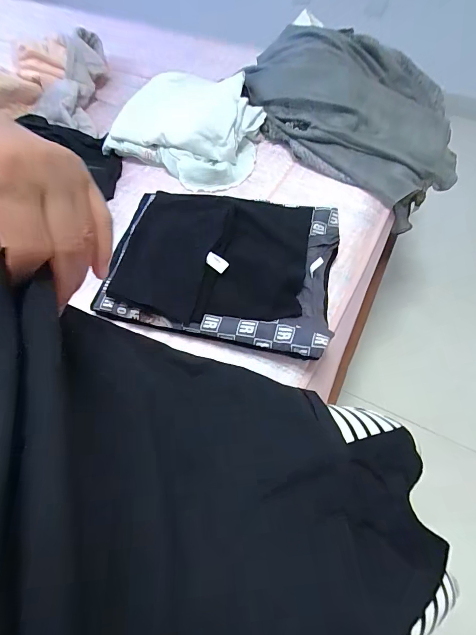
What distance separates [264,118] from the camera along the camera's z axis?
720mm

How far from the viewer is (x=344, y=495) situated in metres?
0.407

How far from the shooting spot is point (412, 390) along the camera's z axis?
127.5 centimetres

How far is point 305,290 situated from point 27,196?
423 mm

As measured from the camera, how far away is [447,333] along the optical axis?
1.237 m

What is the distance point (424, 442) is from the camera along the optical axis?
4.121 feet

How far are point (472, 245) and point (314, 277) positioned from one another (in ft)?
2.987

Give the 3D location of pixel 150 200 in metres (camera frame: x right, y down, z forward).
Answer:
(-0.166, -0.223, 0.635)

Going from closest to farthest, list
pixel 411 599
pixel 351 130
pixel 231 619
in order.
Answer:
pixel 231 619 < pixel 411 599 < pixel 351 130

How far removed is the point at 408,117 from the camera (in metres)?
0.720

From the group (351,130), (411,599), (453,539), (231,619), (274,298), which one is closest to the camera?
(231,619)

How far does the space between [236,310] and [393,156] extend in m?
0.490

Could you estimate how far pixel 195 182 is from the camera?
2.247 ft

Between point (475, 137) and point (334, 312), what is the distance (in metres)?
0.977

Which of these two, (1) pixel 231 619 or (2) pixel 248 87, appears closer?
(1) pixel 231 619

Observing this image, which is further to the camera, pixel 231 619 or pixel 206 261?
pixel 206 261

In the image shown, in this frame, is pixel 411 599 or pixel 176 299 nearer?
pixel 411 599

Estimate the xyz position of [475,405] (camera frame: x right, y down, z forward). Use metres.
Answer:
(0.805, 0.294, 1.209)

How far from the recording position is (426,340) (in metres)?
1.254

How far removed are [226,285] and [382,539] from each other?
0.383m

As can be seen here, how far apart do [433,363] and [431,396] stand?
12.0cm

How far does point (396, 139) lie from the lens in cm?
71.3

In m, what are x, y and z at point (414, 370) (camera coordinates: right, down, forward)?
(0.633, 0.186, 1.269)
